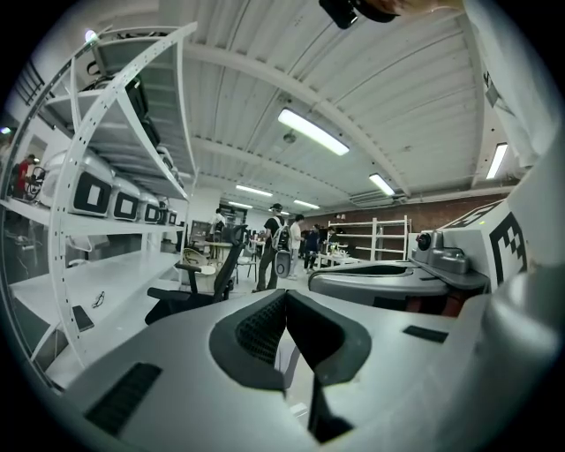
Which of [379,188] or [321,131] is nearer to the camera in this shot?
[321,131]

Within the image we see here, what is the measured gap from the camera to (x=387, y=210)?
12.597 feet

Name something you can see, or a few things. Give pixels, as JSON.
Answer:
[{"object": "cloth", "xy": [290, 360]}]

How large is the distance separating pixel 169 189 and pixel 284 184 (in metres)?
3.486

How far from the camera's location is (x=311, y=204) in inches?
193.60

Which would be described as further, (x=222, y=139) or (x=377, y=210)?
(x=377, y=210)

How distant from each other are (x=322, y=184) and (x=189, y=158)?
11.352ft

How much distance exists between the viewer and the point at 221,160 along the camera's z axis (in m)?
3.114

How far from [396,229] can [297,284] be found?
11.444 ft

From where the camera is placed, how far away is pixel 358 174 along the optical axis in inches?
117.31

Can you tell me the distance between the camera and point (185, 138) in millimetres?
915

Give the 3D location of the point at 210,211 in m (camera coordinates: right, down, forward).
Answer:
(-2.938, -0.517, 4.933)

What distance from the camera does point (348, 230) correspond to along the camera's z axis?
4.741 m

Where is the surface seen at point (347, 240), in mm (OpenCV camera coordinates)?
(2383, 613, 4713)

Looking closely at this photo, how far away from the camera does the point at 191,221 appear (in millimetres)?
4617

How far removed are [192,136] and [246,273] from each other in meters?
3.411

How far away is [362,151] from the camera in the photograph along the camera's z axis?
2.152m

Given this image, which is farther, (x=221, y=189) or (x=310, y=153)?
(x=221, y=189)
